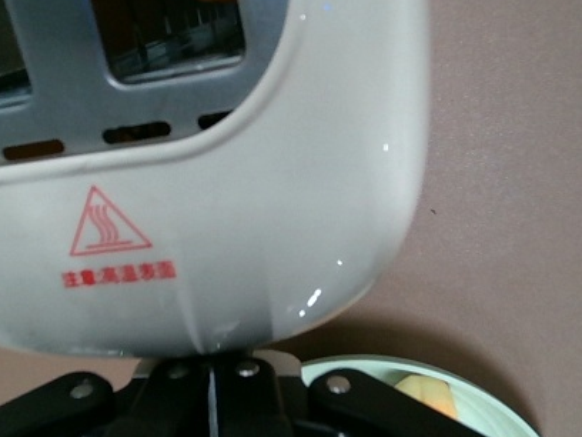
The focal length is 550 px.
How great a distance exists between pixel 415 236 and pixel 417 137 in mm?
184

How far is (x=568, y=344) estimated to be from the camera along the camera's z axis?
0.938 ft

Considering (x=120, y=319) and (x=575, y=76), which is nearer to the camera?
(x=120, y=319)

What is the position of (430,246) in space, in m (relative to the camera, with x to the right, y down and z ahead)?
(0.068, 0.013, 0.276)

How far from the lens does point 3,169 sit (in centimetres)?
10.3

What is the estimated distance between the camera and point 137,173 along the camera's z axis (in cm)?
9.9

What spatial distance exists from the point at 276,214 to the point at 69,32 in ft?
0.16

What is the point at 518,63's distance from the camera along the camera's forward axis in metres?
0.24

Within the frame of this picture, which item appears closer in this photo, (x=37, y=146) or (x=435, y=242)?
(x=37, y=146)

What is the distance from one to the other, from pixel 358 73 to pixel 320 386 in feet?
0.19

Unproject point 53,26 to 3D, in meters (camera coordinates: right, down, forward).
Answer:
(-0.043, -0.035, 0.095)

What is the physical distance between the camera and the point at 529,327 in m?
0.28

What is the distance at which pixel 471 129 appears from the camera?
0.831 feet

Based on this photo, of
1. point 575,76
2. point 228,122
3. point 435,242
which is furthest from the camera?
point 435,242

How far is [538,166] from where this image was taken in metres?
0.26

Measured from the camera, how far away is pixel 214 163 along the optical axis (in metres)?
0.10

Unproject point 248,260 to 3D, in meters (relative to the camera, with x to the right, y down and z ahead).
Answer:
(-0.008, 0.008, 0.104)

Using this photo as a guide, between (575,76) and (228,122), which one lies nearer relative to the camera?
(228,122)

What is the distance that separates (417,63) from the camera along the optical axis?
93mm

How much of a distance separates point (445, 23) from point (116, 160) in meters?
0.19

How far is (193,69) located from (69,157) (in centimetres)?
2.9

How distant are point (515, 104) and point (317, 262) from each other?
0.18 m

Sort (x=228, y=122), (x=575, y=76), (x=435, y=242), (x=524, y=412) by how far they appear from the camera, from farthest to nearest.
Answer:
1. (x=524, y=412)
2. (x=435, y=242)
3. (x=575, y=76)
4. (x=228, y=122)
